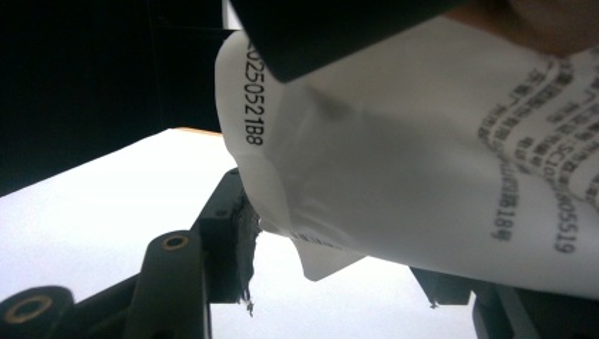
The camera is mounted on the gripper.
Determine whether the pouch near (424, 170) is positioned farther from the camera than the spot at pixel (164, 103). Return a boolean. false
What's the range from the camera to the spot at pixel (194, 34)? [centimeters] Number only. 125.5
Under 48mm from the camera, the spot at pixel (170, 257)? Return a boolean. false
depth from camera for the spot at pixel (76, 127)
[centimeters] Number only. 107.9
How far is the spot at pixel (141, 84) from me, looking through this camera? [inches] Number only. 49.1
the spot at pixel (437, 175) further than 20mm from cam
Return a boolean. true
